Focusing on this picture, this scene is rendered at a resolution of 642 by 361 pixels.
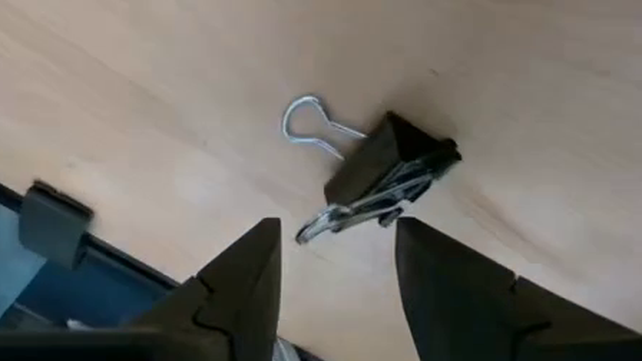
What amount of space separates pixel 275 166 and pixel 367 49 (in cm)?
5.0

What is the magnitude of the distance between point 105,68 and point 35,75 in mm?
27

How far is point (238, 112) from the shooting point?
12.8 cm

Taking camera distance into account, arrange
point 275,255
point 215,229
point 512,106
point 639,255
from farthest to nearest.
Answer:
1. point 215,229
2. point 639,255
3. point 512,106
4. point 275,255

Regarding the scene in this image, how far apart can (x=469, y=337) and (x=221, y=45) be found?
0.278 feet

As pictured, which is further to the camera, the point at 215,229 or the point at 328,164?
the point at 215,229

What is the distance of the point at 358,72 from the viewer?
111mm

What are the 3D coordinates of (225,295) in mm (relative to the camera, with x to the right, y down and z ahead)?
(-14, 17, 67)

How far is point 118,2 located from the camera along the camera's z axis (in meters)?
0.110

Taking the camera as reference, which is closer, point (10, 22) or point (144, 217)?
point (10, 22)

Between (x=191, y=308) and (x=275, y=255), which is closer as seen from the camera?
(x=191, y=308)

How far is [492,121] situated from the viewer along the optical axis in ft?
0.371

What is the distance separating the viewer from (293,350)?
22.4 cm

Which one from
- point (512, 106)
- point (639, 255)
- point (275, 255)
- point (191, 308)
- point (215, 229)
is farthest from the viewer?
point (215, 229)

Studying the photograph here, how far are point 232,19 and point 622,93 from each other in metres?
0.087

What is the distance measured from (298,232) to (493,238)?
0.062 meters

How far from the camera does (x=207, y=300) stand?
0.065m

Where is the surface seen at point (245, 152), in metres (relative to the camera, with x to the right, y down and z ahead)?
(-0.023, -0.009, 0.139)

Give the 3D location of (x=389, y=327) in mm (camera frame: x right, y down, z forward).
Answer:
(28, 61, 198)

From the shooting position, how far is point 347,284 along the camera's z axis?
181mm

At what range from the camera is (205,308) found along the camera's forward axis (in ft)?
0.207

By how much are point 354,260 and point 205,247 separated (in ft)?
0.197

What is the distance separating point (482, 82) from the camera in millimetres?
106
